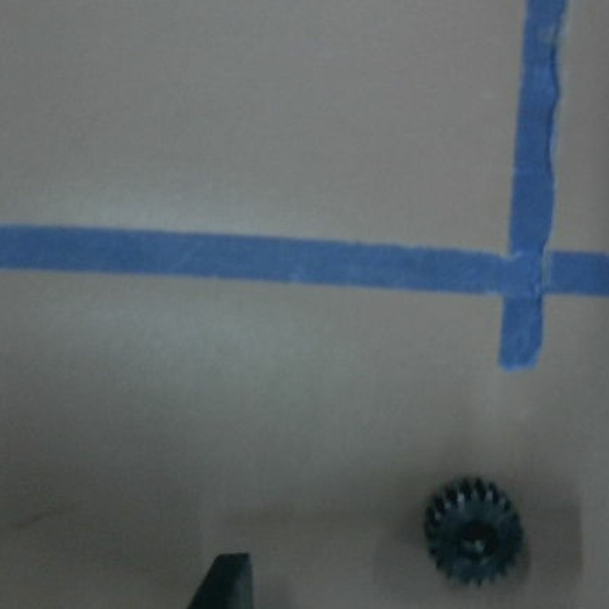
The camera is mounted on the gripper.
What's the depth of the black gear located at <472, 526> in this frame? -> About 15 centimeters from the camera.
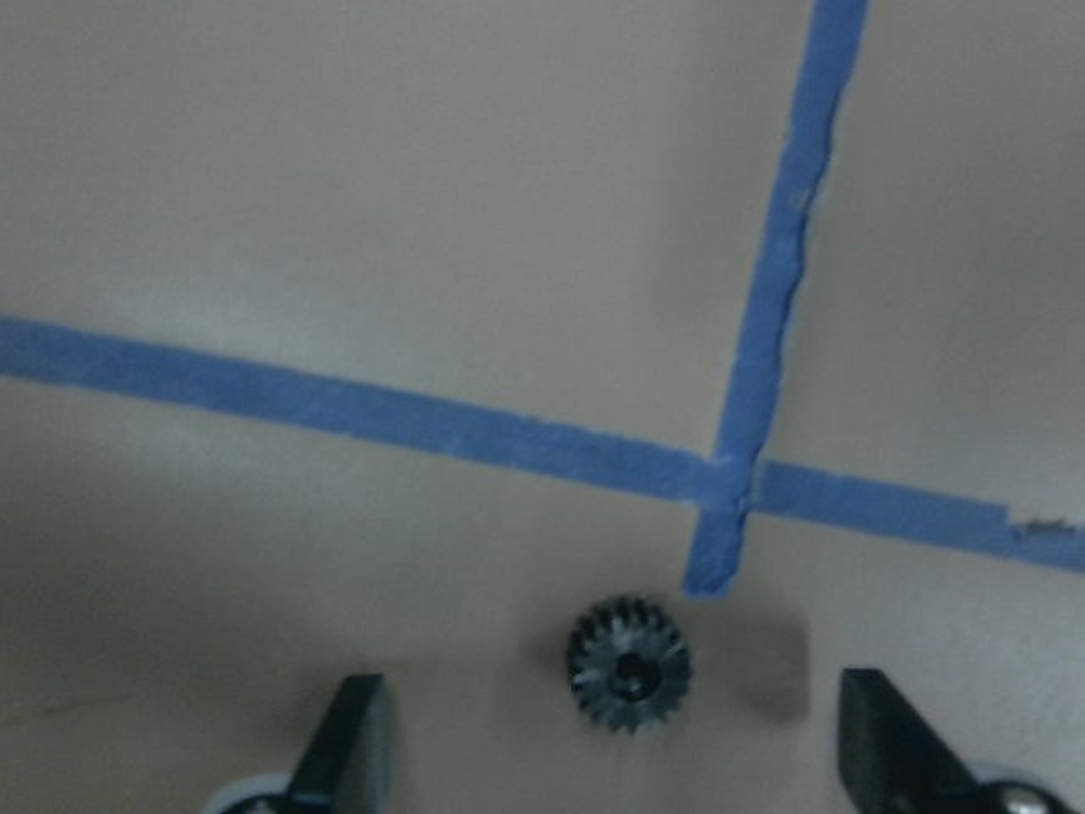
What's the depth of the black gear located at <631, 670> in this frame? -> About 15 centimeters from the camera.
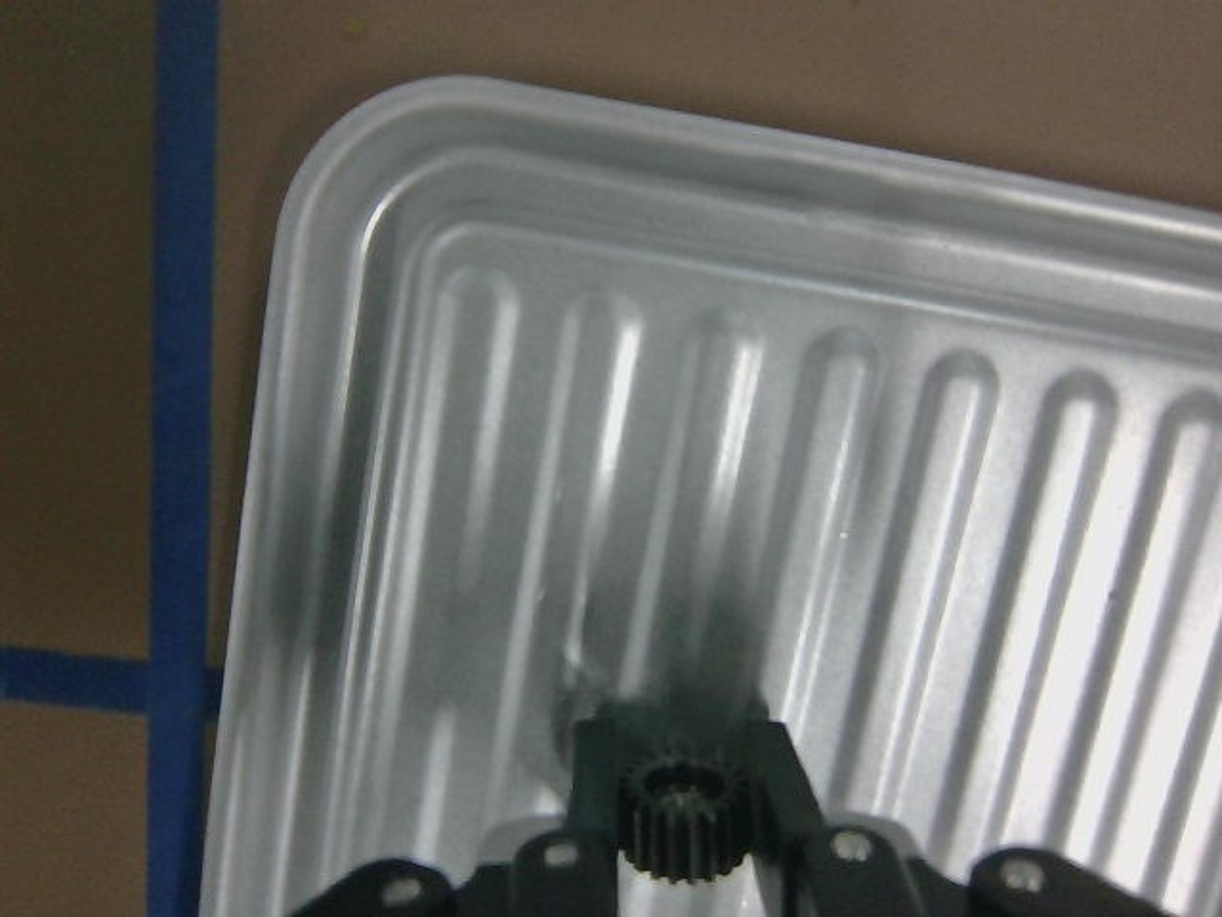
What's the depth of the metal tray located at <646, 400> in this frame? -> About 15 centimeters from the camera.
